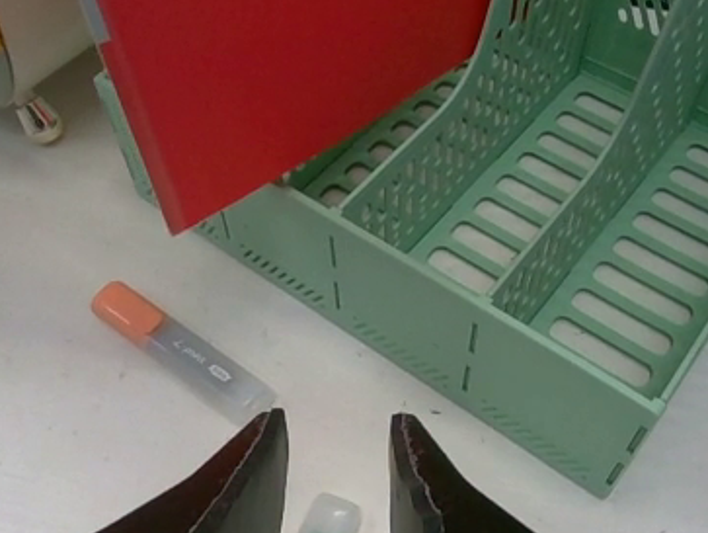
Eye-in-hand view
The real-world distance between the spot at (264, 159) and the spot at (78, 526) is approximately 8 inches.
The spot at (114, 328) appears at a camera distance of 17 inches.
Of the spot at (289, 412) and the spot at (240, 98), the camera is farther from the spot at (289, 412).
